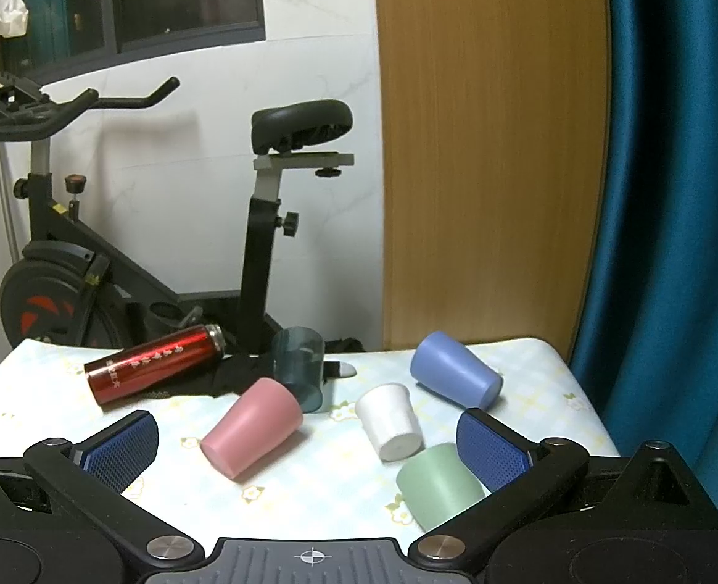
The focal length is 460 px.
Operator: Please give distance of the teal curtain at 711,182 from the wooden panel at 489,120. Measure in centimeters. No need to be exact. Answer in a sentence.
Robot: The segment joining the teal curtain at 711,182 and the wooden panel at 489,120 has a length of 26 cm.
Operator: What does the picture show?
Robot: A gripper faces a cloth-covered table with several colored cups and a red bottle, with an exercise bike, a wooden panel and a curtain behind.
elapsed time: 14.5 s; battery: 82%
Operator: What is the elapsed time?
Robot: The elapsed time is 14.5 s.
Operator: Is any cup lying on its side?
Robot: Yes, it is.
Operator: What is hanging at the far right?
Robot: A teal curtain.
